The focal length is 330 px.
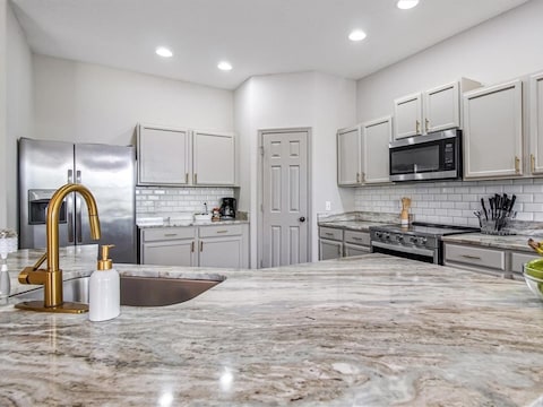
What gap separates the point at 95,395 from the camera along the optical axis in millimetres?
563

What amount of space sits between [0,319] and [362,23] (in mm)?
3292

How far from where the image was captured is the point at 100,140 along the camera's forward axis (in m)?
4.30

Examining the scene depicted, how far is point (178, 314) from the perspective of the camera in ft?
3.02

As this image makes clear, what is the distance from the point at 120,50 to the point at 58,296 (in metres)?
3.58

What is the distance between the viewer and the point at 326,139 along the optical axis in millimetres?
4279

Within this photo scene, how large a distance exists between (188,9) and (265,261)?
2.92 metres

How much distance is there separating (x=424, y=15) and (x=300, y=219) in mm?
2530

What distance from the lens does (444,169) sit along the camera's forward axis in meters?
2.88

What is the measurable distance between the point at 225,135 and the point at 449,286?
393 cm

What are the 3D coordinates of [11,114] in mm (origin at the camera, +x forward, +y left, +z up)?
(3072, 2217, 764)

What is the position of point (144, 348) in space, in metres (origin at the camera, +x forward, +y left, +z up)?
(0.73, 0.26, -0.31)

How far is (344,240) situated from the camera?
377cm

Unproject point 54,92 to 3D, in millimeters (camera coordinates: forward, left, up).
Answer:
(4066, 2472, 1282)

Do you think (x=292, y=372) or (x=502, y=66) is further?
(x=502, y=66)

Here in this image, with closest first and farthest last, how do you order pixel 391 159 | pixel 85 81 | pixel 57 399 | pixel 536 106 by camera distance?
pixel 57 399 < pixel 536 106 < pixel 391 159 < pixel 85 81

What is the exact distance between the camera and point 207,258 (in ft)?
13.9

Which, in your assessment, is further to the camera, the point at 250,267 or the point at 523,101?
the point at 250,267

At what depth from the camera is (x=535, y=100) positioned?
7.35 ft

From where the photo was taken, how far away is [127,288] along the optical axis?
1.53 meters

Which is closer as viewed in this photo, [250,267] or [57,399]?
[57,399]

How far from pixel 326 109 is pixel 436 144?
170 centimetres

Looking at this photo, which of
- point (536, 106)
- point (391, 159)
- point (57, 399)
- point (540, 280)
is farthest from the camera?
point (391, 159)
